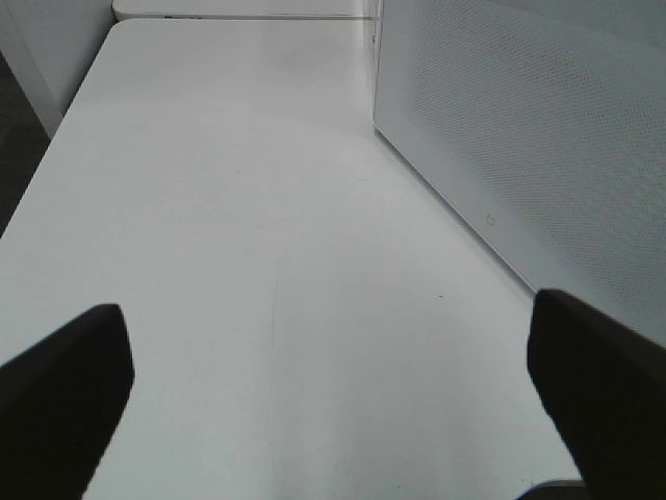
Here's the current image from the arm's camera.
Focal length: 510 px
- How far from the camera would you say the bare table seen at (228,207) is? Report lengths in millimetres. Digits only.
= 489
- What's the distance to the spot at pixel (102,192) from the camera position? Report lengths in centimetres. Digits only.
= 50.3
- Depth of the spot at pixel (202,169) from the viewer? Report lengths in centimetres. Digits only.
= 52.3
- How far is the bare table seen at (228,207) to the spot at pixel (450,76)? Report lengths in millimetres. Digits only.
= 231
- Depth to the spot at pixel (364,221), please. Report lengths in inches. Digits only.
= 18.8
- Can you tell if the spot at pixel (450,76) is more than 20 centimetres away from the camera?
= yes
